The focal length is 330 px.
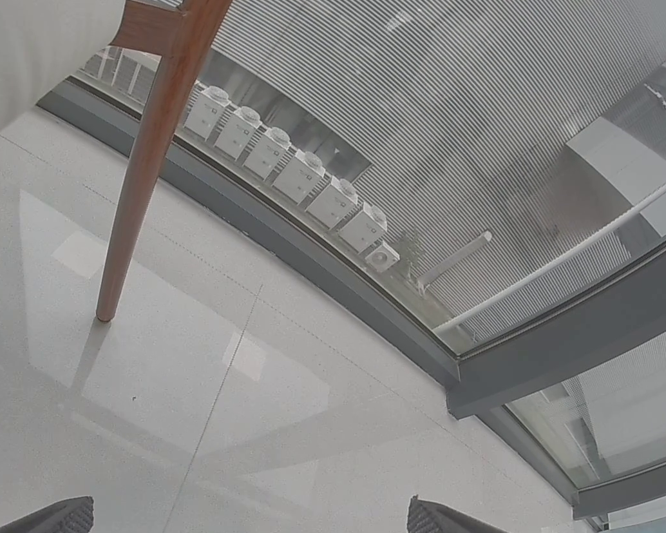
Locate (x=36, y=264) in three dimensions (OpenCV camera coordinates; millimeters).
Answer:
(-419, -25, 366)

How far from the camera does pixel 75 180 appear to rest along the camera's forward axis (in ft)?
1.635

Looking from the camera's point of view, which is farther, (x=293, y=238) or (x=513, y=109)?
(x=293, y=238)

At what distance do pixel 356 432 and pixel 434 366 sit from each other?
386 millimetres

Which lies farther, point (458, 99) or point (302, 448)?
point (458, 99)

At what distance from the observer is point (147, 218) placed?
56.5 cm

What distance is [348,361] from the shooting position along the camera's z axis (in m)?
0.717

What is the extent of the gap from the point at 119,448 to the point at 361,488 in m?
0.439

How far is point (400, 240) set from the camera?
806mm

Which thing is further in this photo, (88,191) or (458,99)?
(458,99)

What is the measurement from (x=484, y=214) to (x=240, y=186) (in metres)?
0.531

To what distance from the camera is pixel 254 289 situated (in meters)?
0.645

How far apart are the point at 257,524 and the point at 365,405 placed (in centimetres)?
35.3

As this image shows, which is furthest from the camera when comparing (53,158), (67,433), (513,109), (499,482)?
(499,482)

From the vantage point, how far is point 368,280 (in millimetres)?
872

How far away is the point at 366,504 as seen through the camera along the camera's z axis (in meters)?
0.531

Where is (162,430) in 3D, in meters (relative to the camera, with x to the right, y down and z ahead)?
(-0.220, 0.214, 0.367)

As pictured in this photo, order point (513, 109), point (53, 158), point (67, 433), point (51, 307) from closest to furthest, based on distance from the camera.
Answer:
point (67, 433), point (51, 307), point (53, 158), point (513, 109)

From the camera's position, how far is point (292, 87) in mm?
626

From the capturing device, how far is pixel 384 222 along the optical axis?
30.89 inches

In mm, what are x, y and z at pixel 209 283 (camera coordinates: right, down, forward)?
(-219, 26, 577)

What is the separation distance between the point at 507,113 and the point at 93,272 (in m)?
0.770

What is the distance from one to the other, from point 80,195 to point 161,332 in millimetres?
301
